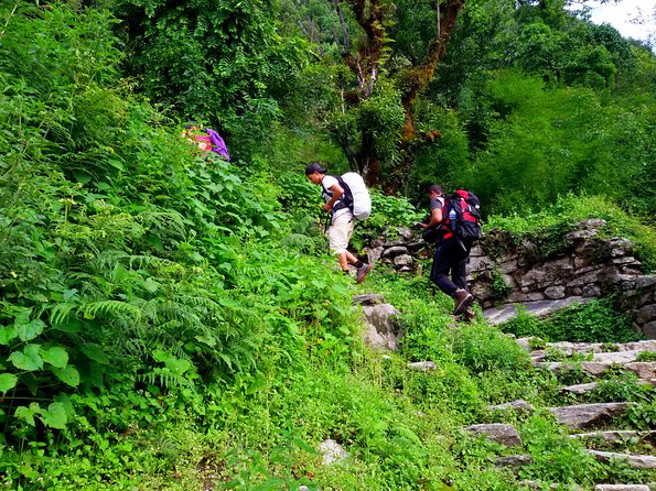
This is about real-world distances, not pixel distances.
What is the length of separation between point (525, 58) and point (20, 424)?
70.9ft

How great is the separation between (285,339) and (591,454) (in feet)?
8.74

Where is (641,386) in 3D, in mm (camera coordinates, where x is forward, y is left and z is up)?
(5097, -3200, -1449)

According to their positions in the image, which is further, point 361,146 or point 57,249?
point 361,146

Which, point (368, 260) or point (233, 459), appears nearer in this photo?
point (233, 459)

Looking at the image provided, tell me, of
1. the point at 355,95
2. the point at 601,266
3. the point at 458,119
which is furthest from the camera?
the point at 458,119

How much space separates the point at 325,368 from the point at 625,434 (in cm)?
273

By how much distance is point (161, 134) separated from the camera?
5242mm

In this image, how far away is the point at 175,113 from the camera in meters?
7.86

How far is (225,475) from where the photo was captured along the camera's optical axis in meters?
2.92

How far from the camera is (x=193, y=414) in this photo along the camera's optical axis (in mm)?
3244

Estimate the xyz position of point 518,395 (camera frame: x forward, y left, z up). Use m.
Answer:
(5.14, -1.97, -1.55)

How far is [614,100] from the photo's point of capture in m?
19.2

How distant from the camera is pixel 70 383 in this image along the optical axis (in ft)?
8.46

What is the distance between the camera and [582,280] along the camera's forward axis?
9.15 meters

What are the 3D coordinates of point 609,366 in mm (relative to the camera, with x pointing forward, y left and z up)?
(5651, -3187, -1369)

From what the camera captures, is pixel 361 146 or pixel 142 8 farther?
pixel 361 146

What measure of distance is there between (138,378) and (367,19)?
1429 centimetres

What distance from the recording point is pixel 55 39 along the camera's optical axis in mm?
5311

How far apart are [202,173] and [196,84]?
11.0 feet

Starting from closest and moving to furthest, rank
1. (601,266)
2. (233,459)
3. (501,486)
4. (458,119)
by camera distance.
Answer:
(233,459) < (501,486) < (601,266) < (458,119)

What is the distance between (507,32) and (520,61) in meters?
2.02

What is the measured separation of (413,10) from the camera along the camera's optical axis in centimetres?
1842
